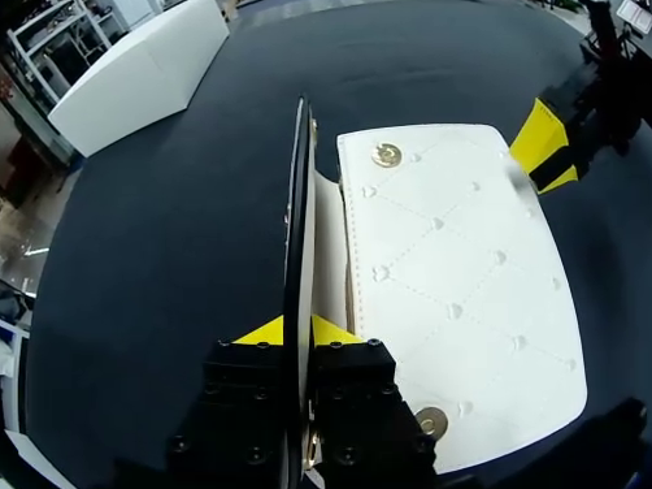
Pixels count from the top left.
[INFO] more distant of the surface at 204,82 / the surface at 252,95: the surface at 204,82
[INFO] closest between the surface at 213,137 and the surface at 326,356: the surface at 326,356
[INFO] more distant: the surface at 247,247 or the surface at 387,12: the surface at 387,12
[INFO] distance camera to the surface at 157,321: 21.4 centimeters
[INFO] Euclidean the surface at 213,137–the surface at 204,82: 20.5 centimeters
